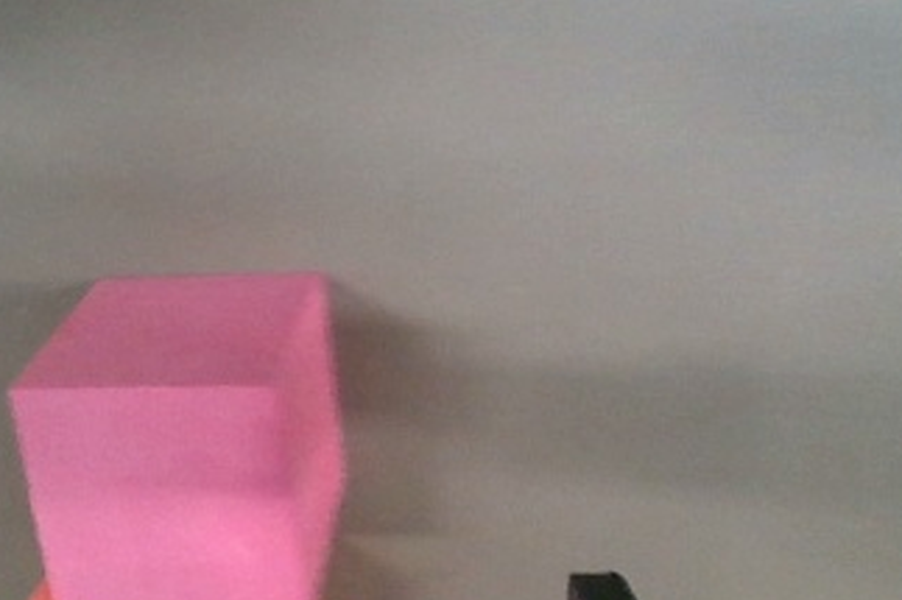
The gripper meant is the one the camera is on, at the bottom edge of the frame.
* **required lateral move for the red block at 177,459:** left
